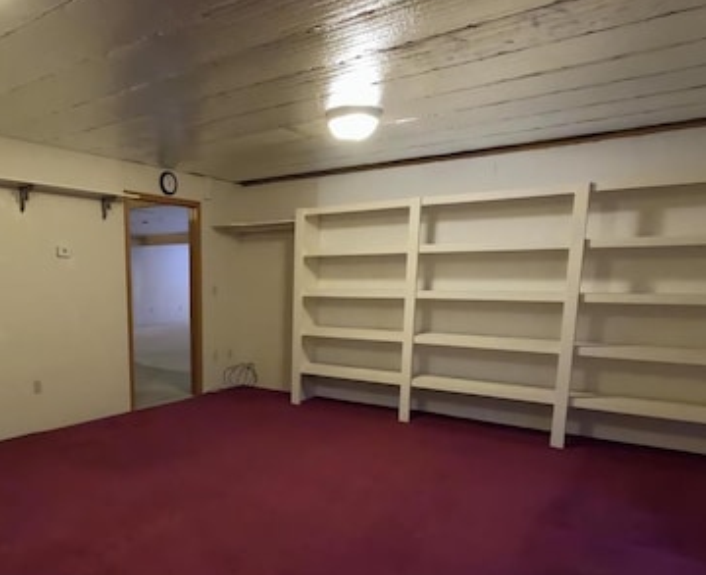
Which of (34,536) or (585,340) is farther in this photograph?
(585,340)

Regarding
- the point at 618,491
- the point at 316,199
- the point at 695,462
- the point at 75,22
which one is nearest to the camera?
the point at 75,22

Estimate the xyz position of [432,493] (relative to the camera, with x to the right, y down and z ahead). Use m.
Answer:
(0.45, 1.23, 3.12)

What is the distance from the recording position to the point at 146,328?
1112cm

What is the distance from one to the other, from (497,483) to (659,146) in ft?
8.54

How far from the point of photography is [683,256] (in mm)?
4141

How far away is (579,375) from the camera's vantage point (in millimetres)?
4388

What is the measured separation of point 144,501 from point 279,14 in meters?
2.42

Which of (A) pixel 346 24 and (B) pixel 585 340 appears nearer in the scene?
(A) pixel 346 24

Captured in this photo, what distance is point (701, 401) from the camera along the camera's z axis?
4063 mm

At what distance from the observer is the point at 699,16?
2472mm

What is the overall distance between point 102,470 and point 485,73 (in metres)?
3.15

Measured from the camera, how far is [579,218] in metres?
4.13

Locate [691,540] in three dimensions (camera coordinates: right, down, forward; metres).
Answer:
(1.62, 1.25, 2.71)

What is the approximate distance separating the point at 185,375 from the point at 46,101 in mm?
4139

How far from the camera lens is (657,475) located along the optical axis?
3606 millimetres

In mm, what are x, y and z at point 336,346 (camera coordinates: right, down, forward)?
(-201, 636, 5522)

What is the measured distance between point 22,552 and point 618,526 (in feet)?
9.61

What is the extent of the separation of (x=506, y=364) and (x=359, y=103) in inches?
98.1

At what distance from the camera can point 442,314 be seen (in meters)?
4.96

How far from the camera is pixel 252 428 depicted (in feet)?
14.1

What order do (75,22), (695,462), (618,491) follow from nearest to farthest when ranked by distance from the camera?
(75,22), (618,491), (695,462)

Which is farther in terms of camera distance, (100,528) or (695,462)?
(695,462)
